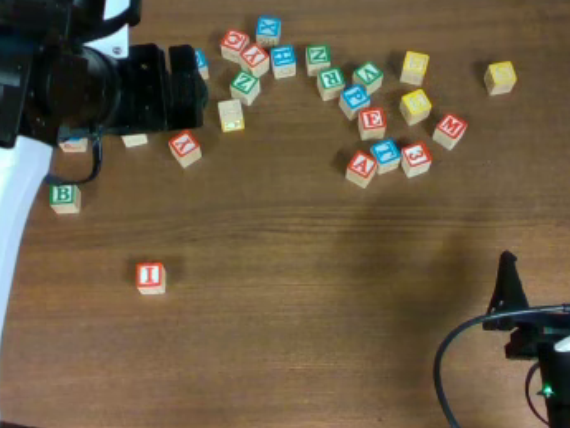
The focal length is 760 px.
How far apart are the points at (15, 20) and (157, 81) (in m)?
0.13
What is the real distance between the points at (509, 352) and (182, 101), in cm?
40.3
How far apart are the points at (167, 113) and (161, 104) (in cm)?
0.8
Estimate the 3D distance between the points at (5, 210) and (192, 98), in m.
0.21
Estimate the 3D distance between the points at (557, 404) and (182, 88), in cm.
44.3
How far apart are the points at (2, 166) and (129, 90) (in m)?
0.18
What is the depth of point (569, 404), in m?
0.69
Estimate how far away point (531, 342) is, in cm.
70.3
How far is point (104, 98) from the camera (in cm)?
53.0
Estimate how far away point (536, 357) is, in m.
0.75
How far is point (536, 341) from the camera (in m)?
0.70
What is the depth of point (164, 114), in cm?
57.7
